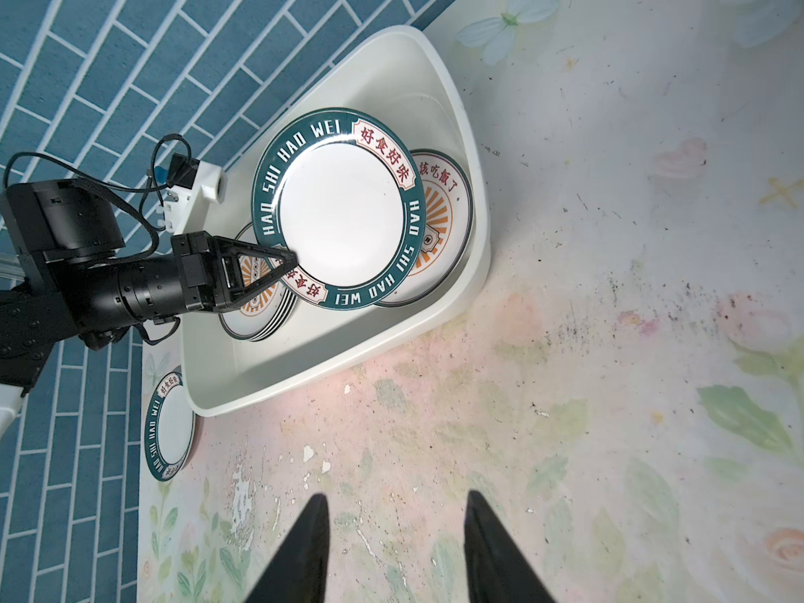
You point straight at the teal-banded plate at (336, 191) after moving 48 mm left and 38 mm up.
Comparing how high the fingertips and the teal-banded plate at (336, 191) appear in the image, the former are lower.
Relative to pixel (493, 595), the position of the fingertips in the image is higher.
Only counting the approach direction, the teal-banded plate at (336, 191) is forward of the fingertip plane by 293 mm.
